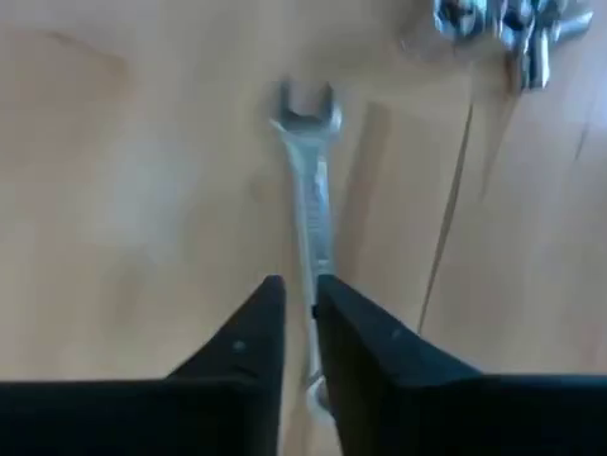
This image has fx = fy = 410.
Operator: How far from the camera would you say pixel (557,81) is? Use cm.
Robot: Estimated at 18.5 cm.
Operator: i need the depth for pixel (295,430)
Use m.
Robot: Looks like 0.162 m.
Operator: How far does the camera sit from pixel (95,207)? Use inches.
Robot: It's 5.6 in away.
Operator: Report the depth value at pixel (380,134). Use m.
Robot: 0.167 m from the camera.
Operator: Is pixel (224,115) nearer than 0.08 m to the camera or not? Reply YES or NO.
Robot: NO
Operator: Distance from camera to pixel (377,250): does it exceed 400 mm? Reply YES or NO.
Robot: NO
